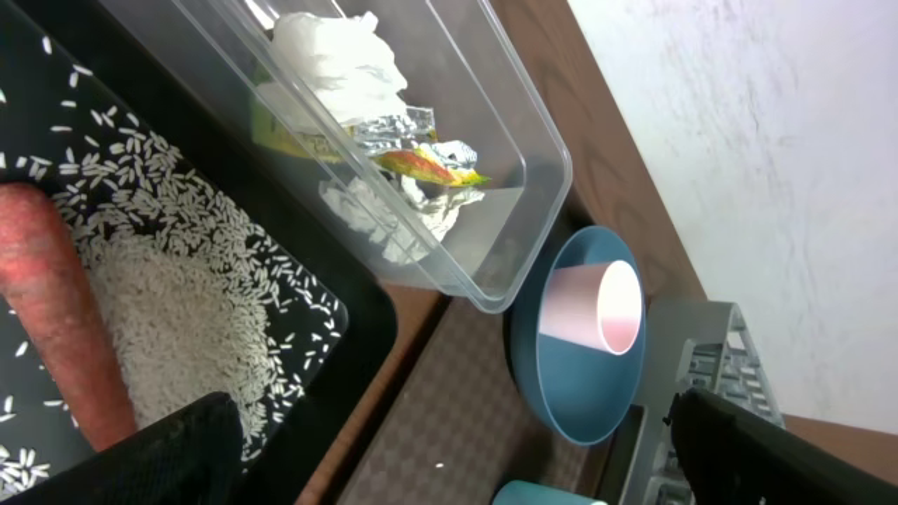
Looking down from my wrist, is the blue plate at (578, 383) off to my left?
No.
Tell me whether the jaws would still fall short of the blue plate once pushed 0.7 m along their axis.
No.
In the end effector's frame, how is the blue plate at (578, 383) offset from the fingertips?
Right by 0.130 m, down by 0.255 m, forward by 0.292 m.
